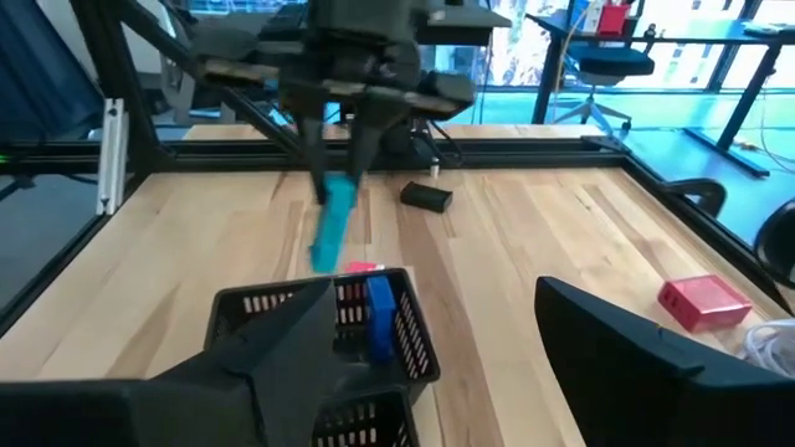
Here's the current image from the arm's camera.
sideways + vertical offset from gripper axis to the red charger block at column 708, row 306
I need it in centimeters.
The gripper should go 26.0 centimeters to the right and 13.9 centimeters down.
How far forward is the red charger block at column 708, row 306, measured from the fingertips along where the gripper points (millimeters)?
Approximately 213 millimeters.
